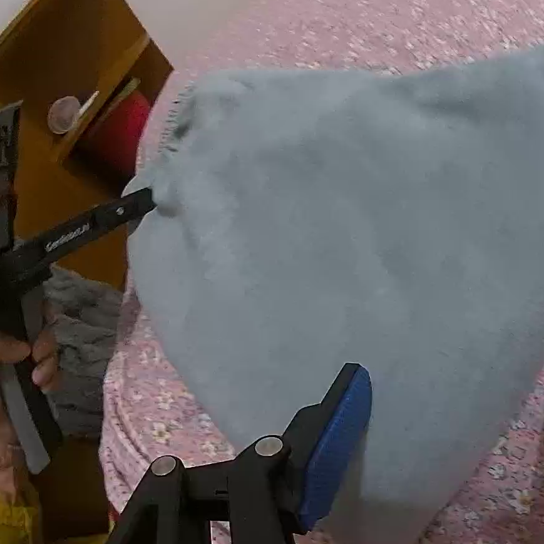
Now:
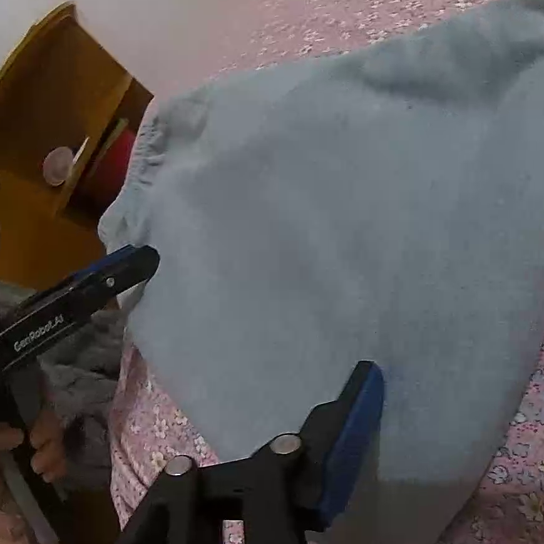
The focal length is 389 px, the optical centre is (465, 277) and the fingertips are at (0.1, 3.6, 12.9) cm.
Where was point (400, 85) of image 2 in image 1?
[446, 112]
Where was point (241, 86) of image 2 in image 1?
[285, 79]
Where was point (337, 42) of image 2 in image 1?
[384, 56]
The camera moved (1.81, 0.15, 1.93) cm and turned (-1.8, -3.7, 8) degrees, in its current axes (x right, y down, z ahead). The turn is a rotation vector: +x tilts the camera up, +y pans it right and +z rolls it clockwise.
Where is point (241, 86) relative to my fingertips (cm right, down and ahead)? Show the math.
Same point in image 1: (285, 79)
Lens distortion: too large to triangulate
Depth ≈ 18.9 cm
Right of the camera ≈ -13.8 cm
Down from the camera ≈ -11.8 cm
From the fingertips = (right, down, depth) − fingertips = (-13.8, -11.8, 18.9) − (0.1, 3.6, 12.9) = (-13.9, -15.4, 6.0) cm
Would closing now pinch that exact spot? no
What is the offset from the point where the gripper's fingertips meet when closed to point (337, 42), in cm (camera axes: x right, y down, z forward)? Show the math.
Same point in image 1: (384, 56)
Lens distortion: too large to triangulate
Depth ≈ 18.4 cm
Right of the camera ≈ -7.3 cm
Down from the camera ≈ -13.5 cm
From the fingertips = (right, down, depth) − fingertips = (-7.3, -13.5, 18.4) − (0.1, 3.6, 12.9) = (-7.4, -17.1, 5.5) cm
Would closing now pinch that exact spot? no
